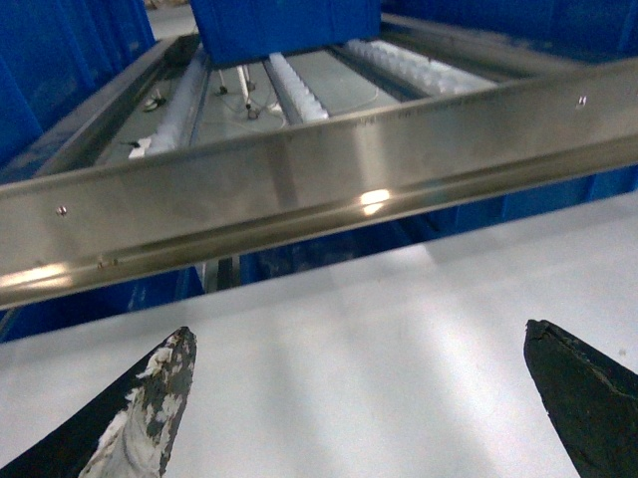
1. How far is the point at [607, 377] from where the picture was taken?
(A) 41 mm (B) 76 mm
B
2. Distance of the point at [10, 210] from the lens?
(A) 161 mm (B) 269 mm (C) 745 mm (D) 448 mm
B
3. How far do you reckon the point at [607, 377] is from the point at [98, 115]?
(A) 470 mm (B) 104 mm (C) 221 mm (D) 999 mm
A
4. Which is the far one, the point at [98, 115] or the point at [84, 283]?
(A) the point at [98, 115] (B) the point at [84, 283]
A
5. Which of the two, the point at [492, 253] or the point at [508, 131], is further from the camera?
(A) the point at [492, 253] (B) the point at [508, 131]
A
6. Under 1000 mm from the camera, the point at [569, 37]?
(A) No (B) Yes
B
7. If you stretched a string from the point at [10, 210] straight to the point at [492, 253], how long would it be?
(A) 409 mm (B) 2264 mm (C) 1280 mm (D) 723 mm
A
